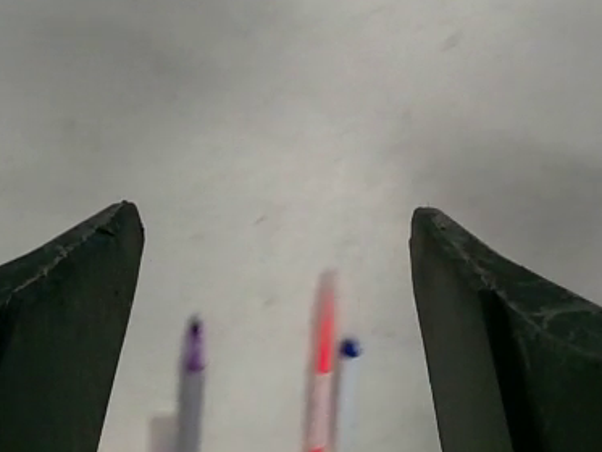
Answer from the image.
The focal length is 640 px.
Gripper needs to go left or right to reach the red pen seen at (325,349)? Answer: Right.
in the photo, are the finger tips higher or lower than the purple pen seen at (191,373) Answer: Higher.
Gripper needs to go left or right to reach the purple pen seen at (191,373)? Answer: Left.
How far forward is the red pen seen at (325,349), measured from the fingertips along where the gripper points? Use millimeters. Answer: 42 millimeters.
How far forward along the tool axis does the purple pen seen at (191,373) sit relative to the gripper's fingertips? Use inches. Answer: 1.3 inches.
